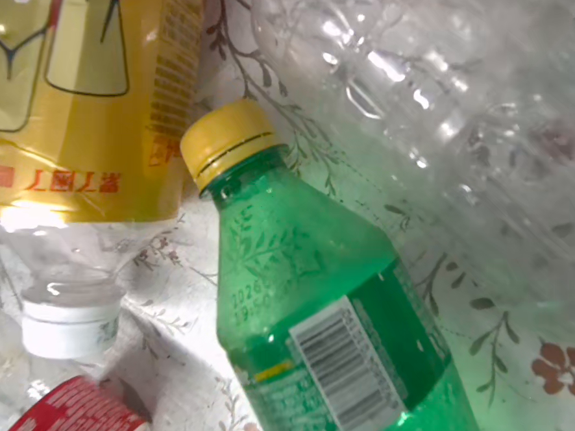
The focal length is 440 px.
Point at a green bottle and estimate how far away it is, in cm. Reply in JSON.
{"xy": [338, 343], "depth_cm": 11.0}
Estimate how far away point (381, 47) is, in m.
0.106
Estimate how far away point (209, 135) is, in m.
0.128
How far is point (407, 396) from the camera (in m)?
0.111
